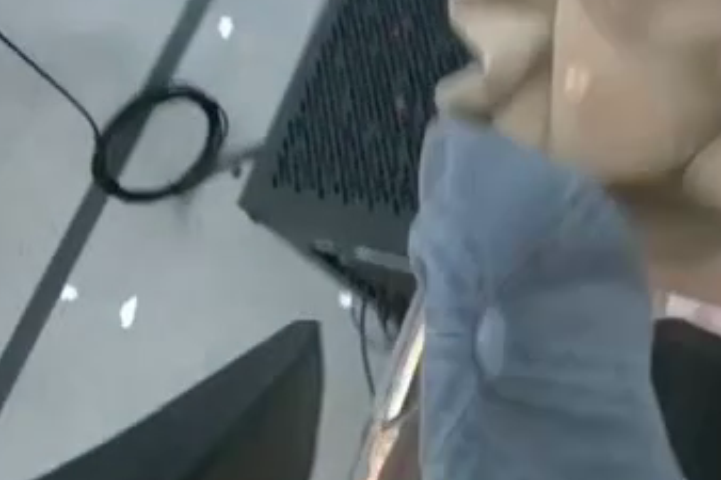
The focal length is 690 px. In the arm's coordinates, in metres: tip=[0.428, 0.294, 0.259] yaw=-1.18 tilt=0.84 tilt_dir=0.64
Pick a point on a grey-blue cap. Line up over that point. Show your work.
Grey-blue cap: pixel (534, 389)
Spot straight below the gripper: (525, 406)
Offset right in the picture ≈ 0.002 m
Offset up in the picture ≈ 0.004 m
Picture right, in the arm's axes = (cos(yaw), sin(yaw)) = (cos(-1.18), sin(-1.18)) = (0.381, -0.925)
Picture up, in the arm's axes = (-sin(yaw), cos(yaw)) = (0.925, 0.381)
Move = offset right × picture right + offset up × picture up = 0.002 × (0.381, -0.925) + 0.004 × (0.925, 0.381) = (0.004, 0.000) m
Target = tip + move = (0.428, 0.294) + (0.004, 0.000) = (0.432, 0.294) m
Distance to move = √(0.004² + 0.000²) = 0.004 m
Lined up before moving (within 0.02 m)? 0.004 < 0.02, so yes
